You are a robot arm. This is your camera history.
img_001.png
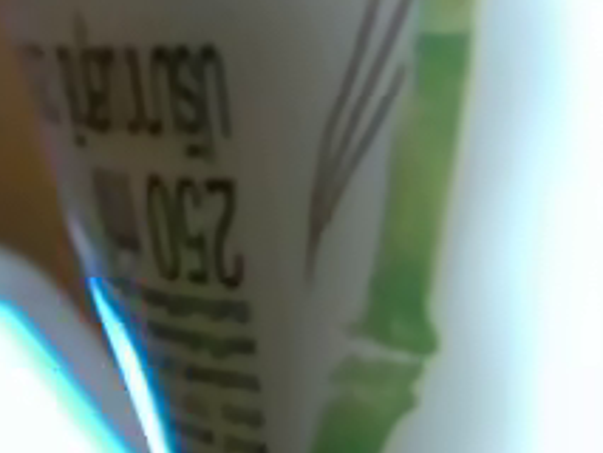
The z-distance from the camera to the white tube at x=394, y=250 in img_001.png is 56 millimetres.
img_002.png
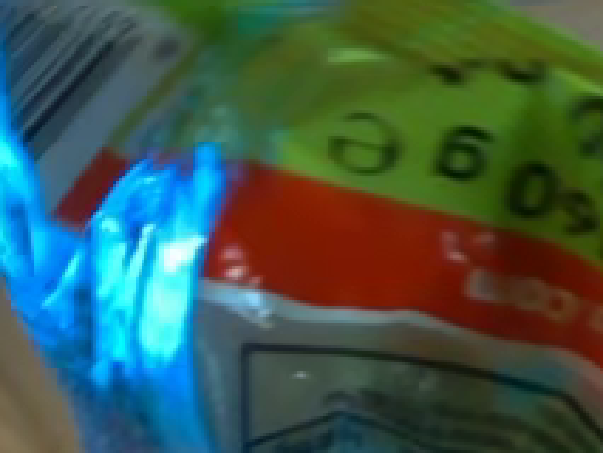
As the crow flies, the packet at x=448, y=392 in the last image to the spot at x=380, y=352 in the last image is 7 millimetres.
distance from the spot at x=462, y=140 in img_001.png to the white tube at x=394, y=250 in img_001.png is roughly 8 millimetres
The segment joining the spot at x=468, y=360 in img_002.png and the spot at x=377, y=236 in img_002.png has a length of 13 millimetres.
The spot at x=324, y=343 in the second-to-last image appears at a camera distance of 57 millimetres.
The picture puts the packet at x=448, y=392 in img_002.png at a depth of 75 millimetres.
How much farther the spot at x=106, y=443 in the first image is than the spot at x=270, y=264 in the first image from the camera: 125 millimetres.
